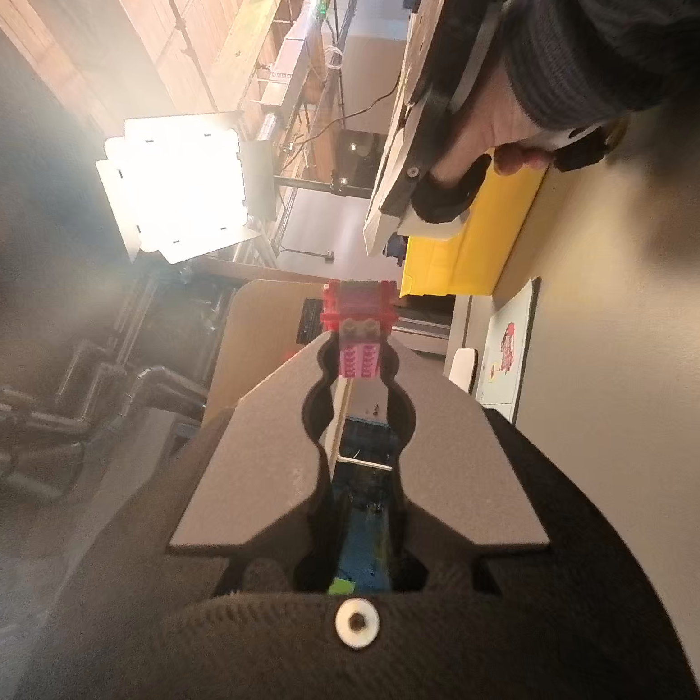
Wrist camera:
Operator: What's the depth to the bright light panel @ [178, 186] in cm? Reply in plain English.
Robot: I'd estimate 80 cm.
Operator: What's the camera depth reading for pixel [466, 549] in cm? Reply in plain English.
Robot: Estimated at 6 cm.
Operator: Is it pixel [93, 386] or the yellow bin @ [468, 242] that's farther from the camera? Reply in plain English.
Robot: It would be pixel [93, 386].
Operator: what's the real distance the bright light panel @ [178, 186] to the yellow bin @ [468, 242]
Use cm. Reply in plain English.
Robot: Straight line: 68 cm.
Operator: Looking at this photo, what's the depth of pixel [208, 279] in cm? Reply in plain English.
Robot: 355 cm.
Operator: Need to know how much deeper pixel [34, 208] is than pixel [377, 366]. Use cm. Reply in plain English.
Robot: Estimated 219 cm.
Operator: Please tell me whether pixel [528, 56] or pixel [236, 22] is farther from the camera. Reply in plain English.
Robot: Pixel [236, 22] is further.
